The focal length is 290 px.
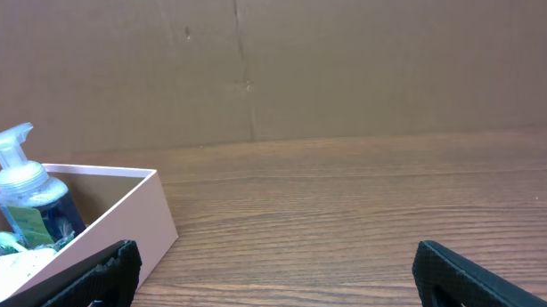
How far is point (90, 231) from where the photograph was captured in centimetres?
25.9

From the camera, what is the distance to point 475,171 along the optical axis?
46.3 centimetres

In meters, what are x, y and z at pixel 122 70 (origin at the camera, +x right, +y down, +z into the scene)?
(-0.311, -0.170, 0.589)

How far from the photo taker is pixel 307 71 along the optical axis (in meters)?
0.570

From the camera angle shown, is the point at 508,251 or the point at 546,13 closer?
the point at 508,251

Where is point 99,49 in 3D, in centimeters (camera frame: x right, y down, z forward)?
(-34.9, -20.9, 57.2)

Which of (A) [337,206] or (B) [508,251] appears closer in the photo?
(B) [508,251]

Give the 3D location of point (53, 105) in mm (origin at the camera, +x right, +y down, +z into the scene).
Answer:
(-487, -107, 633)

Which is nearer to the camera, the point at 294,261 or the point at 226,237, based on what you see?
the point at 294,261

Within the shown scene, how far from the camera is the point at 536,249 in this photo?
1.034ft

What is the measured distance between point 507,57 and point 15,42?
95.9 cm

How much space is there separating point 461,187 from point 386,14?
323mm

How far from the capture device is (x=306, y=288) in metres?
0.298

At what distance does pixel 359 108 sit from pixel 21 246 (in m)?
0.573

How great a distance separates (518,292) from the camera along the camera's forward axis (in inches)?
2.40

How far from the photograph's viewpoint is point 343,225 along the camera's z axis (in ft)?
1.242

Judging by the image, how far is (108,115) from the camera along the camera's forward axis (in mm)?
637

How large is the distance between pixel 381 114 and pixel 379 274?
1.238 ft

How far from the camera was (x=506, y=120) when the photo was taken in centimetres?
58.8

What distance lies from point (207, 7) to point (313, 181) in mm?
371

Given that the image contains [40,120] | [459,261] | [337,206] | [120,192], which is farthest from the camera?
[40,120]

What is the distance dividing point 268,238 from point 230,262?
0.056 m

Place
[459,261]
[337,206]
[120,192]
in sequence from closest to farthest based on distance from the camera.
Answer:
[459,261] < [120,192] < [337,206]
